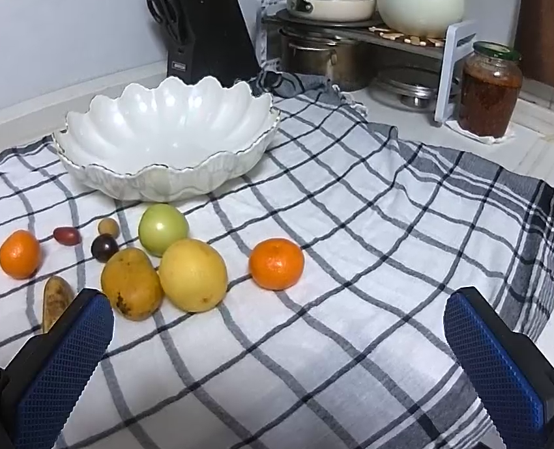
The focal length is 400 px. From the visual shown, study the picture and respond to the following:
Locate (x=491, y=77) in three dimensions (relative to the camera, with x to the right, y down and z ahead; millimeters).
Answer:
(332, -217, 524)

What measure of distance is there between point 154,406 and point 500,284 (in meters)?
0.31

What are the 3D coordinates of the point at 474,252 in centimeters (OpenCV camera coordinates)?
(20.0, 3.3, 37.4)

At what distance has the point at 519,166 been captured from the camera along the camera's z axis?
520 mm

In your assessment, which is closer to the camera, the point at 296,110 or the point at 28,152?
the point at 28,152

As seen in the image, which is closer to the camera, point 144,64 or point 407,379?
point 407,379

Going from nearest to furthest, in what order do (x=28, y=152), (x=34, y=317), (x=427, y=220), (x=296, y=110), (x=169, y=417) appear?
1. (x=169, y=417)
2. (x=34, y=317)
3. (x=427, y=220)
4. (x=28, y=152)
5. (x=296, y=110)

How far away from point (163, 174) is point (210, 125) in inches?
8.80

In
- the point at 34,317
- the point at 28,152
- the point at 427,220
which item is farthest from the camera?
the point at 28,152

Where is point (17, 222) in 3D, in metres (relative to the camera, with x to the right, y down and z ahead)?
(-0.305, 0.006, 0.404)

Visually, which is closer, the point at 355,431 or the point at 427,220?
the point at 355,431

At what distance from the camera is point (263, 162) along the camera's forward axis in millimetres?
516

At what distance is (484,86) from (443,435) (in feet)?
1.66

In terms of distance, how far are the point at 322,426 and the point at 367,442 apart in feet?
0.11

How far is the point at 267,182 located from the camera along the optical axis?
0.48 meters

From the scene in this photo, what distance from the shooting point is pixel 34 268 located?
1.096 feet

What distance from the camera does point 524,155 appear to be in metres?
0.55

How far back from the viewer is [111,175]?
1.204 feet

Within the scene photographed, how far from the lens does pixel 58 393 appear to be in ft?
0.25

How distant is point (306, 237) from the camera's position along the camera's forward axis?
400 mm

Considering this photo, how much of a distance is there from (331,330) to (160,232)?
169mm

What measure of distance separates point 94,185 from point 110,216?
0.04 m

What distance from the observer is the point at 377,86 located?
767 mm
